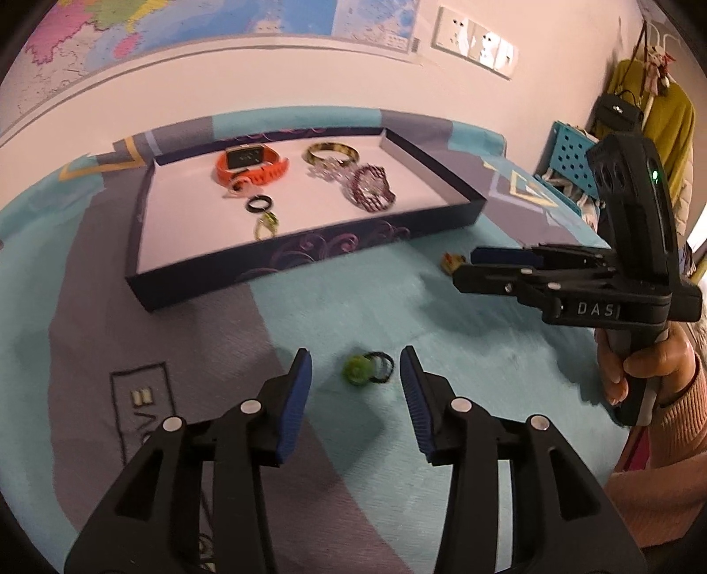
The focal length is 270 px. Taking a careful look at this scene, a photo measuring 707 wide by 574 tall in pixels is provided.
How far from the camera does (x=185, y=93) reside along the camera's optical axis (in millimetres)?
228

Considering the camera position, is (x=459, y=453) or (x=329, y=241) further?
(x=329, y=241)

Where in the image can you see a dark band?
(390, 370)

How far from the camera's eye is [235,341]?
137mm

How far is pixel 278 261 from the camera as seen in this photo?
0.540 ft

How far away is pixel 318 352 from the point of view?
0.142 metres

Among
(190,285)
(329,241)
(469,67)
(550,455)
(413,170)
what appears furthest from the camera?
(469,67)

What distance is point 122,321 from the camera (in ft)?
0.405

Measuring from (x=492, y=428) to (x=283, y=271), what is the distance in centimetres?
15.0

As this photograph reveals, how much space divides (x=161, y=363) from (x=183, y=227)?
0.384ft

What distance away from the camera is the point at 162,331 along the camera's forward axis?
0.129 m

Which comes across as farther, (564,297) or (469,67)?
(469,67)

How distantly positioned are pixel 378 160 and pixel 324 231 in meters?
0.197

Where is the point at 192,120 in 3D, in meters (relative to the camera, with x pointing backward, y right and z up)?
(-0.254, -0.208, 0.211)

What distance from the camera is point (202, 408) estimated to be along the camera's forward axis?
0.108 meters

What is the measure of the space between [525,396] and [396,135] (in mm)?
327

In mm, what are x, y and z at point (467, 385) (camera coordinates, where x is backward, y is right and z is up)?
(-141, 65, -58)

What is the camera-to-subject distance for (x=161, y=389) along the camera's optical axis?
0.108 meters

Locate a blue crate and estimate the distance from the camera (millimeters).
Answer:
(569, 163), 596 millimeters
